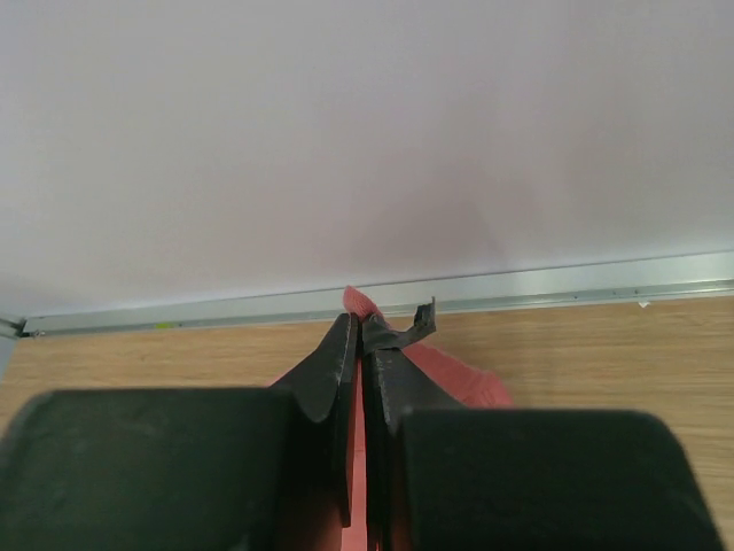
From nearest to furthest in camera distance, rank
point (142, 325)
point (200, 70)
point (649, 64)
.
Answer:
point (649, 64)
point (200, 70)
point (142, 325)

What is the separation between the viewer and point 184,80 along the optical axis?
213 millimetres

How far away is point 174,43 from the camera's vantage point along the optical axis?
0.632 feet

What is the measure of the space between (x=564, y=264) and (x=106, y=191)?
34.0 centimetres

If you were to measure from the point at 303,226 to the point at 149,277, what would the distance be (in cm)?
22.1

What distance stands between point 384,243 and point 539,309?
128mm

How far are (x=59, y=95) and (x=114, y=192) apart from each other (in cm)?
9.2

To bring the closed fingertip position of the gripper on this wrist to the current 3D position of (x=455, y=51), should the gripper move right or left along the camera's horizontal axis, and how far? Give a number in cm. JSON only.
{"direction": "right", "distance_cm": 3.9}

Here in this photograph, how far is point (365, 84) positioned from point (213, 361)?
346 millimetres

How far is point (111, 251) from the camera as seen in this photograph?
40.8cm

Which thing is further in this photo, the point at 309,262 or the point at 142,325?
the point at 142,325

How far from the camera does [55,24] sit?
19.1 centimetres

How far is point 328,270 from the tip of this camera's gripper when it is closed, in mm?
254

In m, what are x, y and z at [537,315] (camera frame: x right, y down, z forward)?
(0.127, 0.030, 0.339)

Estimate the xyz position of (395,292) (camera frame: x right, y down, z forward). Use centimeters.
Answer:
(2.4, 1.5, 40.2)

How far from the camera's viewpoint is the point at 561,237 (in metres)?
0.310

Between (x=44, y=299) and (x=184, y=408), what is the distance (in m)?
0.669

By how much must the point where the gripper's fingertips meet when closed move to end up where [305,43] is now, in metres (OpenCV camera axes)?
(-0.024, -0.115, 0.038)

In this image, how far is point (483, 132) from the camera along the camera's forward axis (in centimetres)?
22.5

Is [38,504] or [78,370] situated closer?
[38,504]

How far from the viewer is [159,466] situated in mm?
32

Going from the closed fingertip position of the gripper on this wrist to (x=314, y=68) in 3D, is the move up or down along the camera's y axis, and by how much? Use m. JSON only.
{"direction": "up", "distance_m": 0.110}

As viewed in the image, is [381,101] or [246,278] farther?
[246,278]

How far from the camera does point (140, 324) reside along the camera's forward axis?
1.795 feet

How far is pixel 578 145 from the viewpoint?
22.6cm

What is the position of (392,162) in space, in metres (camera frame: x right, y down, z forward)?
(0.014, -0.063, 0.253)

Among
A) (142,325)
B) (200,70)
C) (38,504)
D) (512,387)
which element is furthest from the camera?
(142,325)
